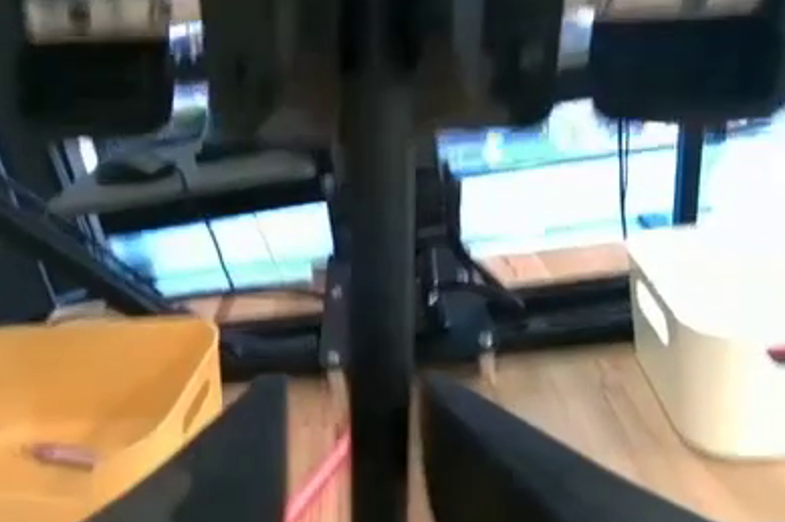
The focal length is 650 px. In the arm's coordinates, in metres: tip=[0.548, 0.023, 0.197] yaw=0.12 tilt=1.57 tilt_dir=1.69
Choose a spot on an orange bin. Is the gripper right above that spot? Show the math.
Orange bin: pixel (99, 387)
Going straight down, the gripper lands at: (362, 397)
Error right in the image ≈ -0.174 m
Error up in the image ≈ 0.301 m
Image right, in the arm's axes = (cos(yaw), sin(yaw)) = (cos(0.12), sin(0.12)) = (0.993, 0.120)
Image up, in the arm's axes = (-sin(yaw), cos(yaw)) = (-0.120, 0.993)
Move = error right · image right + error up · image up = -0.174 · (0.993, 0.120) + 0.301 · (-0.120, 0.993) = (-0.209, 0.278) m
Goal = tip + move = (0.548, 0.023) + (-0.209, 0.278) = (0.339, 0.301) m
Distance to move = √((-0.209)² + 0.278²) = 0.348 m
Lined up (within 0.02 m)? 0.348 ≥ 0.02, so no
